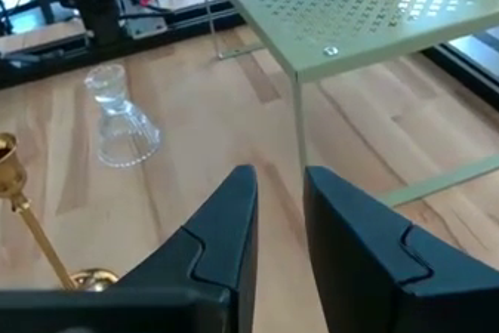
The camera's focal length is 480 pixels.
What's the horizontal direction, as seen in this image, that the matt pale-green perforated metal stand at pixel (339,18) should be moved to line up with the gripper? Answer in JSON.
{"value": "left"}

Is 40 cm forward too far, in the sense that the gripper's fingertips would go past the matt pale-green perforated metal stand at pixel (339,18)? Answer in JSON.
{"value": true}

